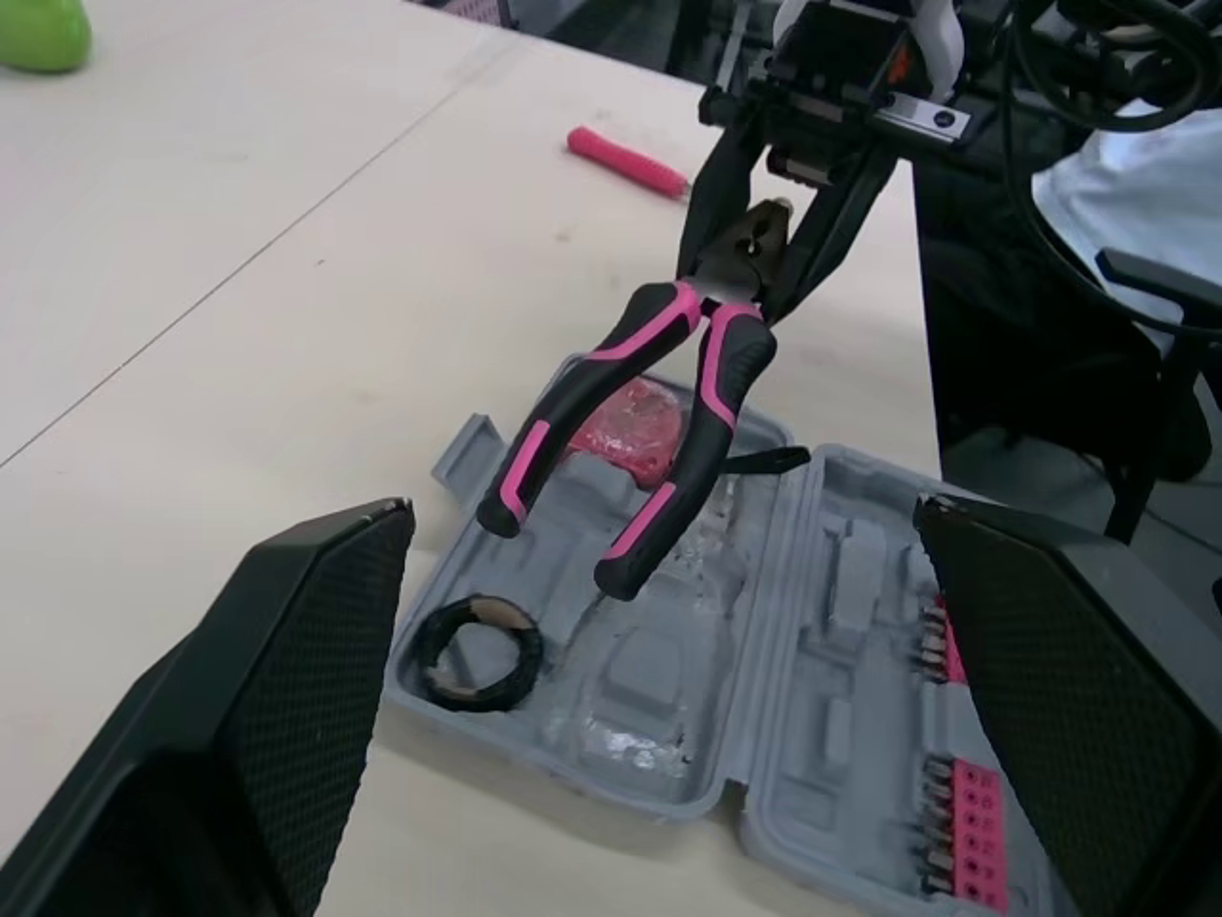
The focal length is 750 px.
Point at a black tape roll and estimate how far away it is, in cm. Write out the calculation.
Pixel: (478, 610)
Edge pixels: (411, 653), (541, 653)
Size in pixels = 541 - 411 = 130 px
Actual size ≈ 4.5 cm
Distance from the camera = focal length × actual size / size in pixels = 750 × 4.5 / 130 = 26.0 cm
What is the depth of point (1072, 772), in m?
0.07
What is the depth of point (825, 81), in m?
0.25
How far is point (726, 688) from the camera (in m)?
0.28
